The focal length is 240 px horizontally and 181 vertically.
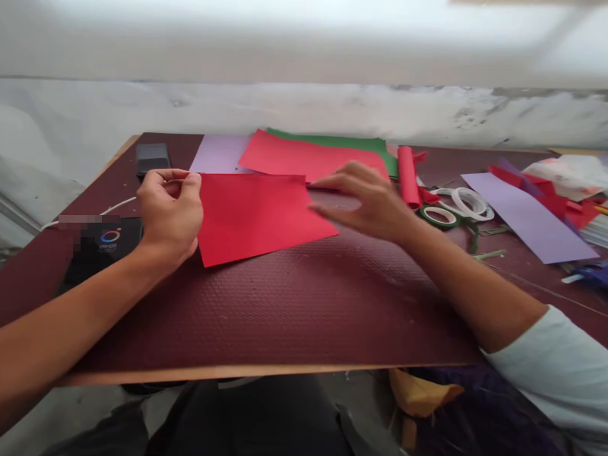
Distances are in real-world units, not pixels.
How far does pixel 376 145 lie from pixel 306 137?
0.179m

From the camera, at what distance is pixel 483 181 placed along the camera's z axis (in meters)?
0.574

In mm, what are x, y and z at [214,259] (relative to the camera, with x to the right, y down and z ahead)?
(-108, 51, 272)

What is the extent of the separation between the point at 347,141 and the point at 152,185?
49.7 cm

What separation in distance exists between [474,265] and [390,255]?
10.0cm

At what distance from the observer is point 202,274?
281 millimetres

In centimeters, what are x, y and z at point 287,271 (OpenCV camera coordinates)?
(-2.4, 7.4, 31.3)

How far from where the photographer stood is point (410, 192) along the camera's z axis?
1.543 feet

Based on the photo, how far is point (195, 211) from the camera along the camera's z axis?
0.223 m

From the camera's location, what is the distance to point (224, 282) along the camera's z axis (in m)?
0.279

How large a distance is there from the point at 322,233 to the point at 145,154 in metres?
0.359

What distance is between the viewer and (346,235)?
384 millimetres

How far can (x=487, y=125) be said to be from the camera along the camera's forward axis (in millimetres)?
754

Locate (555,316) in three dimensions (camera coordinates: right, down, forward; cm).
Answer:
(22.0, 10.4, 27.1)

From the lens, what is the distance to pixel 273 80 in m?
0.483

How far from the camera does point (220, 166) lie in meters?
0.449
